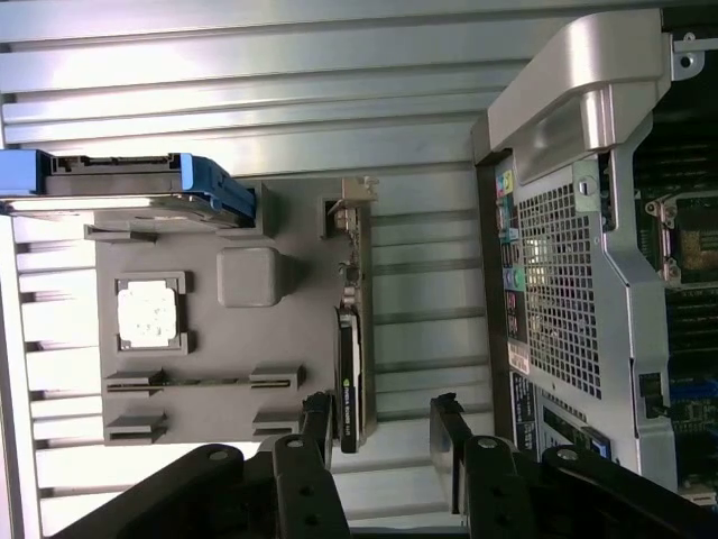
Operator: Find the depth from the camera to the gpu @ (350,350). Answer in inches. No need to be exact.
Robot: 11in
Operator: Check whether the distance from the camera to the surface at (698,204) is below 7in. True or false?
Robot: false
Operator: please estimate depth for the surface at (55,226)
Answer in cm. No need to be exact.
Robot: 35cm
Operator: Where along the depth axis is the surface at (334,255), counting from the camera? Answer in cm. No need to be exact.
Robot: 35cm
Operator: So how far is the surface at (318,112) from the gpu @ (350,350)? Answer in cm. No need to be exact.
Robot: 20cm
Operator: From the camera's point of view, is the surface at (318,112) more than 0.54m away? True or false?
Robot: false
